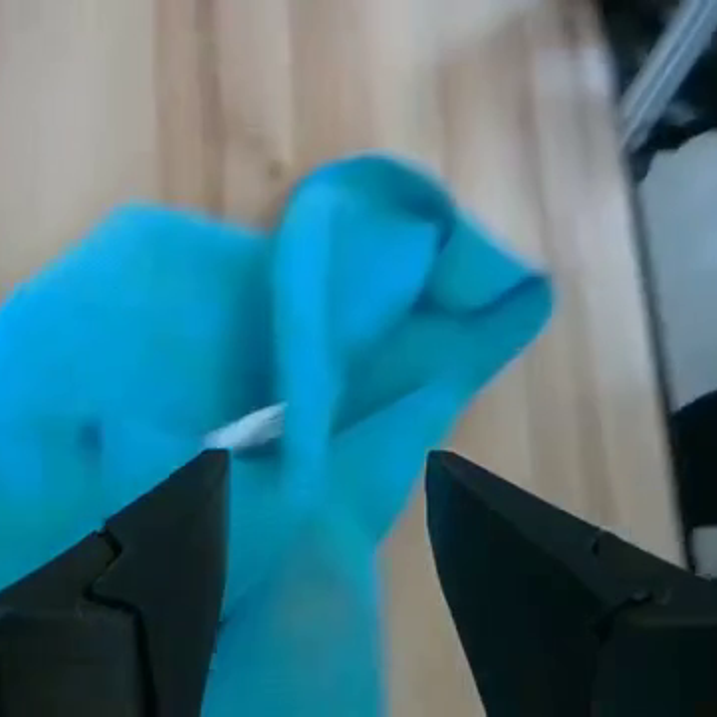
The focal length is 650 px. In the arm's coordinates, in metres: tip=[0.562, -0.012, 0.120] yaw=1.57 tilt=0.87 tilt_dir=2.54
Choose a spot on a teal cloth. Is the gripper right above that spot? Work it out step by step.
Teal cloth: pixel (351, 319)
Spot straight below the gripper: (122, 522)
Error right in the image ≈ 0.064 m
Error up in the image ≈ 0.068 m
Image right, in the arm's axes = (cos(yaw), sin(yaw)) = (cos(1.57), sin(1.57)) = (0.001, 1.000)
Image up, in the arm's axes = (-sin(yaw), cos(yaw)) = (-1.000, 0.001)
Move = error right × image right + error up × image up = 0.064 × (0.001, 1.000) + 0.068 × (-1.000, 0.001) = (-0.068, 0.064) m
Goal = tip + move = (0.562, -0.012) + (-0.068, 0.064) = (0.494, 0.052) m
Distance to move = √((-0.068)² + 0.064²) = 0.093 m
Lined up (within 0.02 m)? 0.093 ≥ 0.02, so no
